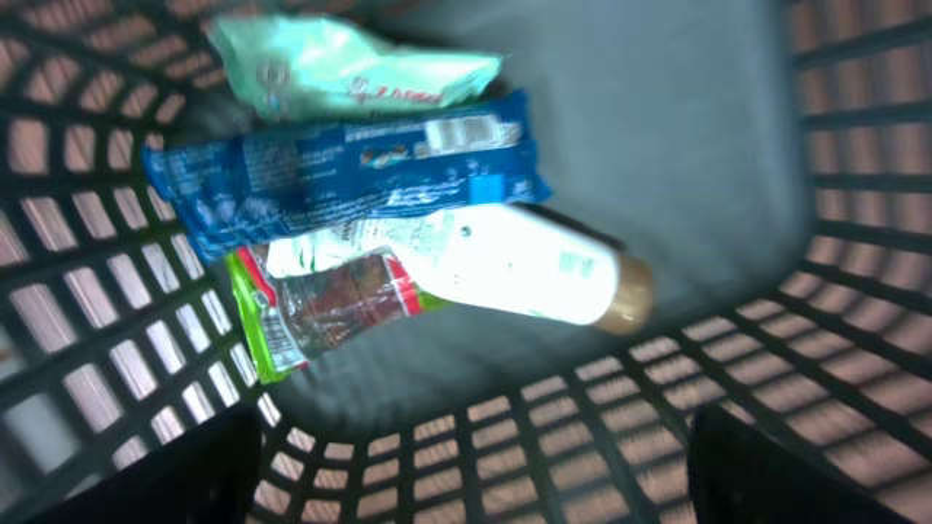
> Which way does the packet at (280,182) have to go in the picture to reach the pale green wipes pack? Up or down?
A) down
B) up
B) up
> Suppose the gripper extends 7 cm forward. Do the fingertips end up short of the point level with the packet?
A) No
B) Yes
B) Yes
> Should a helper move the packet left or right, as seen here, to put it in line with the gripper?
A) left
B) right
B) right
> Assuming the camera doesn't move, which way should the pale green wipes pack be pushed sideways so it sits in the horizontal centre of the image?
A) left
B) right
B) right
